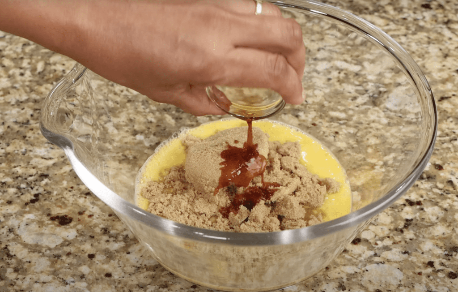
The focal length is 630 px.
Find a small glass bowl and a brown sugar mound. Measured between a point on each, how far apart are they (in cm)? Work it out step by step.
Small glass bowl: at (246, 100), depth ≈ 46.7 cm
Brown sugar mound: at (204, 180), depth ≈ 48.3 cm
Offset in the image plane ≈ 6.7 cm
Depth offset = 48.3 - 46.7 = 1.6 cm
Total distance = sqrt(offset in the image plane^2 + depth offset^2) = sqrt(6.7^2 + 1.6^2) = 6.9 cm
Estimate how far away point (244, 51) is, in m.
0.394
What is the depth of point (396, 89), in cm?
51.2
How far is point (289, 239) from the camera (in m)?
0.373
